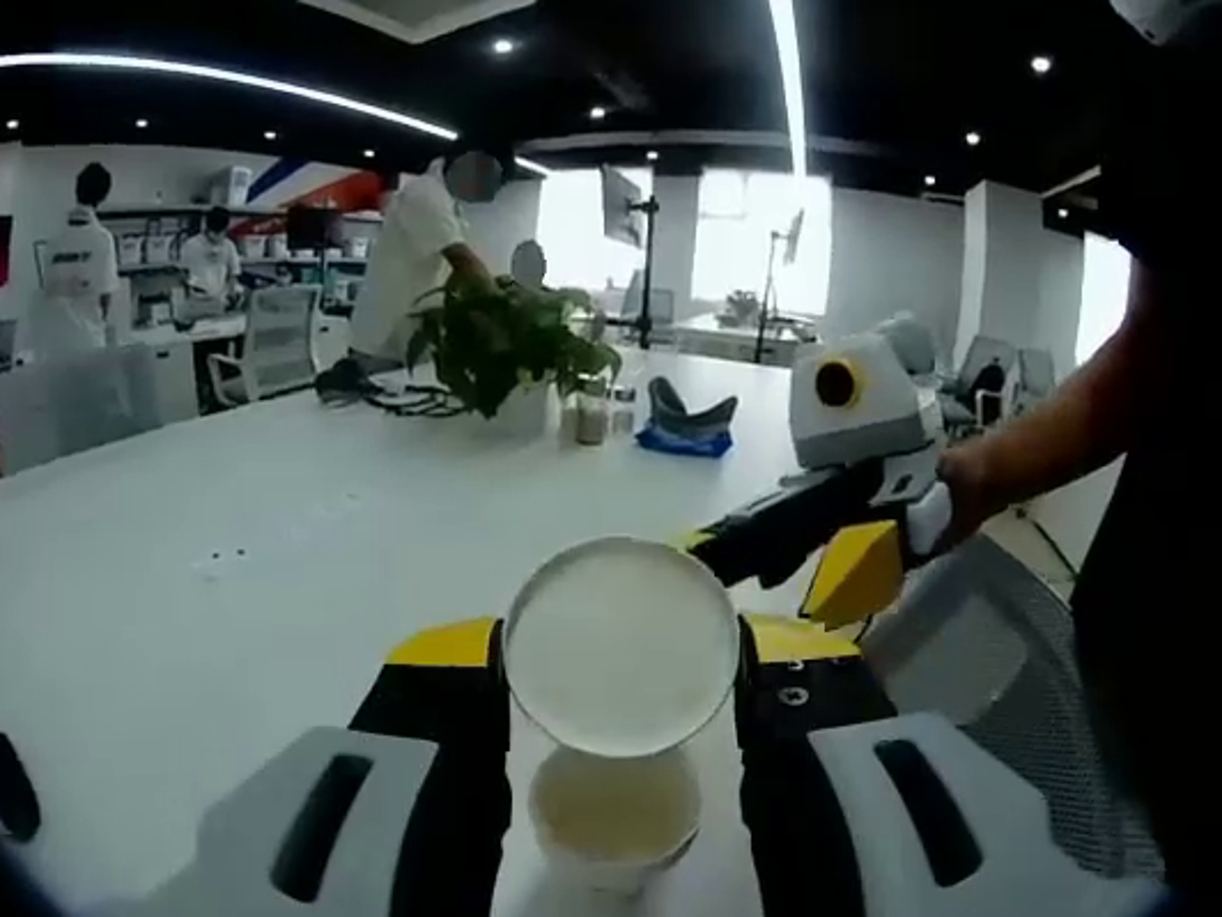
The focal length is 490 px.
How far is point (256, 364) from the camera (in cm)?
187.7
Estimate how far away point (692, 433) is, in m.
0.876
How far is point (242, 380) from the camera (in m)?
1.878
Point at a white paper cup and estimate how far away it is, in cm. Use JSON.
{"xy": [600, 800], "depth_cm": 15.0}
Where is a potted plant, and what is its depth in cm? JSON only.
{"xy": [504, 345], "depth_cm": 78.6}
